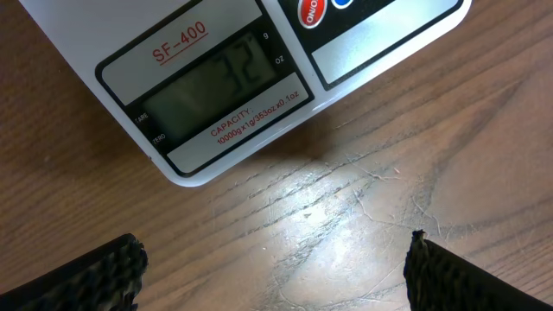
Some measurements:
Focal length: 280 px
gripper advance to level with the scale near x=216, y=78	4.3 cm
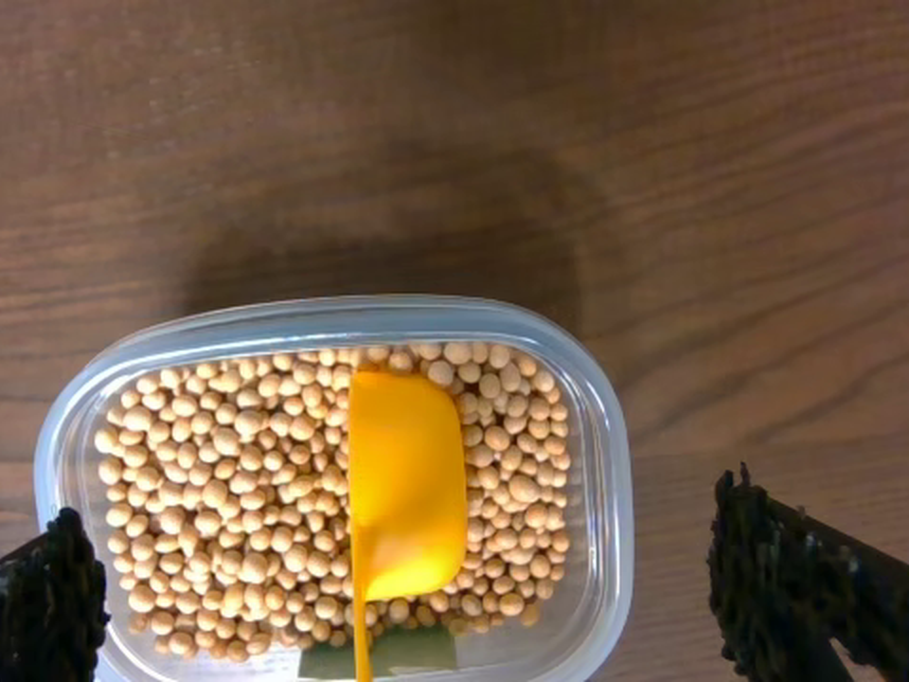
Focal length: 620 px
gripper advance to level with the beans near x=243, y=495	7.2 cm
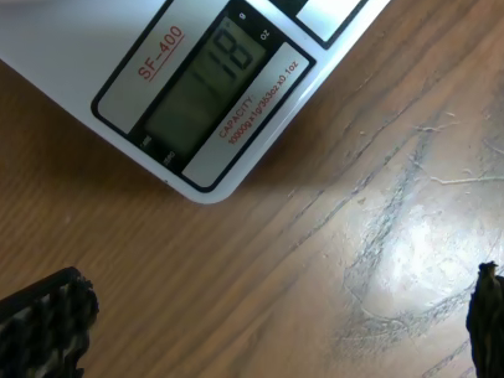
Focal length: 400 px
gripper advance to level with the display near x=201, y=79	7.7 cm
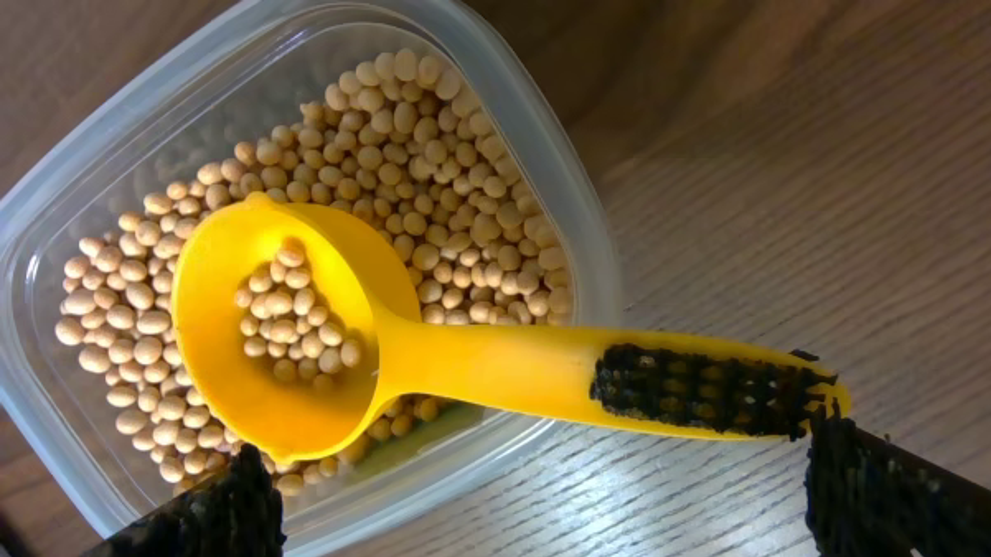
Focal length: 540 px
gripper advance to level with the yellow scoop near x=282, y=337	6.5 cm
